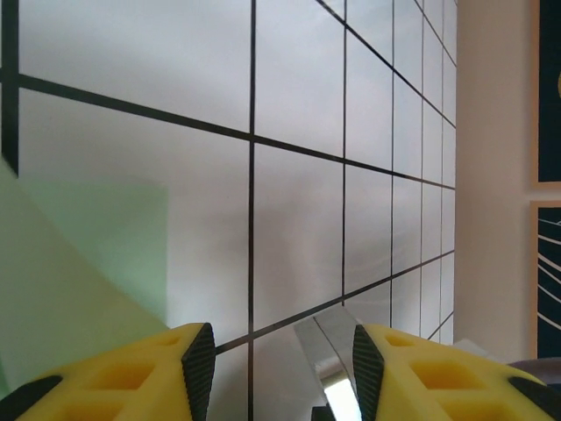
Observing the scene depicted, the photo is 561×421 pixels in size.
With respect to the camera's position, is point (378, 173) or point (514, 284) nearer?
point (378, 173)

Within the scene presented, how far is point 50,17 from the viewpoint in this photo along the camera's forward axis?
10.3cm

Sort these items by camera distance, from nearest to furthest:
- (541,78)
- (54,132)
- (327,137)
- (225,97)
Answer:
1. (54,132)
2. (225,97)
3. (327,137)
4. (541,78)

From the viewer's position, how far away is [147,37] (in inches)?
5.02

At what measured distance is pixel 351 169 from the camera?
0.857 feet

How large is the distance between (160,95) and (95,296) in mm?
77

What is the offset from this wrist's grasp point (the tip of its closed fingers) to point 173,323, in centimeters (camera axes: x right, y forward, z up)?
(-4.4, 4.4, -1.0)

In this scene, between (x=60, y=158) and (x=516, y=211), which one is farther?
(x=516, y=211)

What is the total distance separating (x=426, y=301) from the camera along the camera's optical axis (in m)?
0.432

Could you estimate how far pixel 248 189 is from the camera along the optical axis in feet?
0.566

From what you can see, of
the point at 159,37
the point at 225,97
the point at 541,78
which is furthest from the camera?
the point at 541,78

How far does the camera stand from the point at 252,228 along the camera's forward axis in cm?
17.5

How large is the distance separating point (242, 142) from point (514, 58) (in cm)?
62.4

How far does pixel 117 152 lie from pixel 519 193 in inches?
25.24

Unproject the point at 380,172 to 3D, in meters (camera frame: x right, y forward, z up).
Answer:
(0.091, 0.310, 0.036)

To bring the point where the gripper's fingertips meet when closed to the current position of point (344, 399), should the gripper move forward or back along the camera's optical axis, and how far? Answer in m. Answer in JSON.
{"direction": "forward", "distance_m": 0.018}

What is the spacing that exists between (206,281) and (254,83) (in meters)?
0.100

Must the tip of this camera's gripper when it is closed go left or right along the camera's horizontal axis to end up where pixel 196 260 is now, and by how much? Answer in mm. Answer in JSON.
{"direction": "left", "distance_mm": 36}

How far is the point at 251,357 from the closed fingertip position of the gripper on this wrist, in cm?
9.1

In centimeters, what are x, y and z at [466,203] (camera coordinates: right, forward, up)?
(33.2, 60.9, 1.5)

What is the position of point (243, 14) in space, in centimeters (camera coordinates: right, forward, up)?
(-1.7, 16.8, 9.6)

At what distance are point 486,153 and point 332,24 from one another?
1.580 feet

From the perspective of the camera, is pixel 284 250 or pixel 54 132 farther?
pixel 284 250

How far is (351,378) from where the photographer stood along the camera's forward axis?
109mm

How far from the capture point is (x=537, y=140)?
0.558 metres

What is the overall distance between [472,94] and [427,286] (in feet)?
1.248

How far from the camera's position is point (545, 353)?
55.0 centimetres
